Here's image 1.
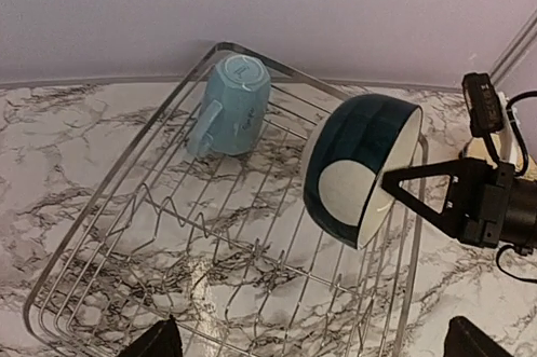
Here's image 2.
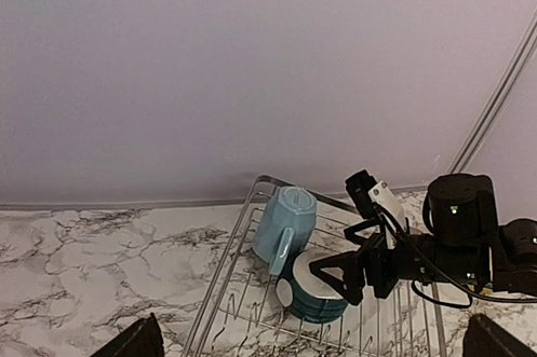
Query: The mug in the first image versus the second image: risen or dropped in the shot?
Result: risen
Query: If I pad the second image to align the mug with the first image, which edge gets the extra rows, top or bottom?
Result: bottom
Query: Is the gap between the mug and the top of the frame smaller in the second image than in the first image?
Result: no
